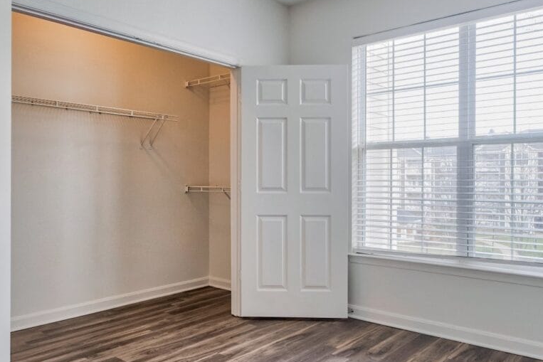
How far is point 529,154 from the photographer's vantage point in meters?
2.98

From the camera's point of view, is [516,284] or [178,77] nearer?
[516,284]

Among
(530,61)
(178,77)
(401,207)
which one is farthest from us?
(178,77)

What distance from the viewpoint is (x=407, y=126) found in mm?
3550

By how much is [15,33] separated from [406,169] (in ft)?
10.2

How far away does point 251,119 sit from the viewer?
379 cm

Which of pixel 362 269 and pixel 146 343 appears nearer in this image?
pixel 146 343

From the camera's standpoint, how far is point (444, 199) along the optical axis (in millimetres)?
3354

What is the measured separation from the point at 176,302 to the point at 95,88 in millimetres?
2011

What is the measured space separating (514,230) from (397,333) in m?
1.09

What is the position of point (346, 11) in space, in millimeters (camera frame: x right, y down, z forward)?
(618, -1393, 3869)

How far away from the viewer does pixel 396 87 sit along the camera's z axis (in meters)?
3.62

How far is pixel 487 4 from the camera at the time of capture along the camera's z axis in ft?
10.3

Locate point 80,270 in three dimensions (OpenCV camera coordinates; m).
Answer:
(-1.57, 0.74, 3.93)

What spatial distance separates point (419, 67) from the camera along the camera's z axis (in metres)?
3.49

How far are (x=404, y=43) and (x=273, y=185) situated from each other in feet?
4.85

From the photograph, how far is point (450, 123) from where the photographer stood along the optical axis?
10.9 feet

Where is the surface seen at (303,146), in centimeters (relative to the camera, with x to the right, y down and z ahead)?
(26, -27, 376)

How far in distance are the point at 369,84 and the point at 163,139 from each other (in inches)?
80.5

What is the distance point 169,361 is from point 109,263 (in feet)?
5.08

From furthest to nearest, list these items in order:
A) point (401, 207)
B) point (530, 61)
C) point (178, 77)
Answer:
point (178, 77), point (401, 207), point (530, 61)

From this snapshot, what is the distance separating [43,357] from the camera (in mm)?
2952

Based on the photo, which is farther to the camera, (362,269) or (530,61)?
(362,269)
